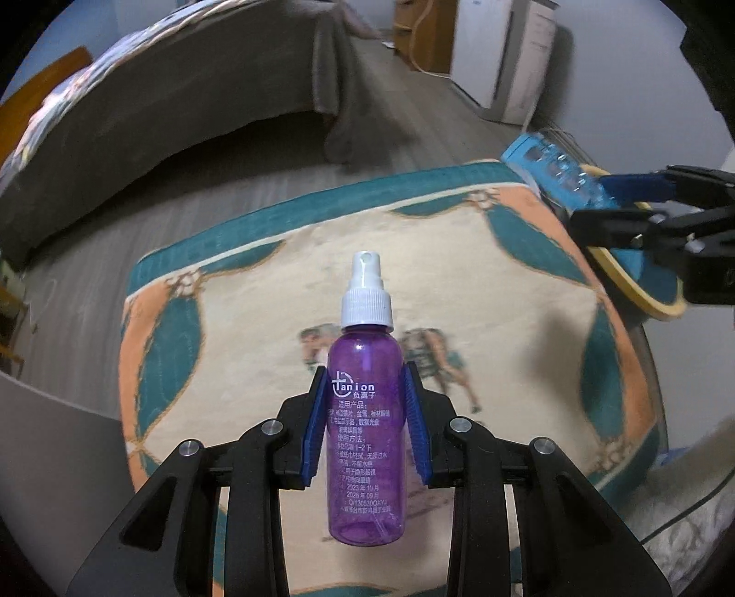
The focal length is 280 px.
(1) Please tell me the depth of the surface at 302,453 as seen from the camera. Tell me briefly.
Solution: Around 0.070 metres.
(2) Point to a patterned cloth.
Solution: 505,299
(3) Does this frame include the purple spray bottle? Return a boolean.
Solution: true
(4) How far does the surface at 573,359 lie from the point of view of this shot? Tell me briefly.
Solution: I'd say 0.198 metres.
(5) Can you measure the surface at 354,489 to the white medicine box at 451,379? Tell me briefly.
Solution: There isn't a white medicine box in this view.
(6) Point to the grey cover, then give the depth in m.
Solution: 183,115, 0.493 metres
